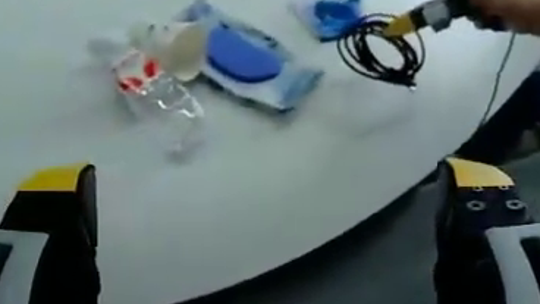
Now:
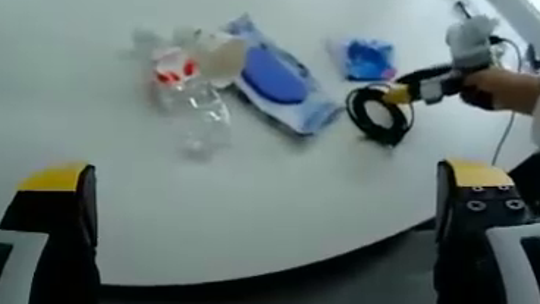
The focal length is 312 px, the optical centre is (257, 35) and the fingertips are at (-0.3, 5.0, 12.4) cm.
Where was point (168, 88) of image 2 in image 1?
[132, 95]
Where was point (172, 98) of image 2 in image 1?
[139, 104]
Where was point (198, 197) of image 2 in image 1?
[190, 201]
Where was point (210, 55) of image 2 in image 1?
[168, 48]
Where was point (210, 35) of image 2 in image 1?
[164, 28]
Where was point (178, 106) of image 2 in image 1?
[147, 111]
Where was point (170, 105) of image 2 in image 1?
[139, 111]
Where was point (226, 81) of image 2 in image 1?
[192, 72]
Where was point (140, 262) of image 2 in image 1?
[139, 283]
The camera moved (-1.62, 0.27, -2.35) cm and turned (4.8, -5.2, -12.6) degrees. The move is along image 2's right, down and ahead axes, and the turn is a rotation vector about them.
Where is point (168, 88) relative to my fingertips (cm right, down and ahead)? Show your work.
Match in image 1: (132, 95)
Lens distortion: too large to triangulate
Estimated depth ~ 32.2 cm
Right of the camera ~ -9.6 cm
Down from the camera ~ 5.7 cm
From the fingertips = (right, down, depth) - fingertips = (-9.6, 5.7, 32.2) - (-0.3, 5.0, 12.4) = (-9.3, 0.7, 19.8) cm
Between the fingers? no
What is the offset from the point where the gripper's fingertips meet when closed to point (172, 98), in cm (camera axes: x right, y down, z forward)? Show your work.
Match in image 1: (139, 104)
Lens distortion: too large to triangulate
Estimated depth ~ 32.6 cm
Right of the camera ~ -9.2 cm
Down from the camera ~ 6.8 cm
From the fingertips = (right, down, depth) - fingertips = (-9.2, 6.8, 32.6) - (-0.3, 5.0, 12.4) = (-8.9, 1.8, 20.2) cm
Between the fingers? no
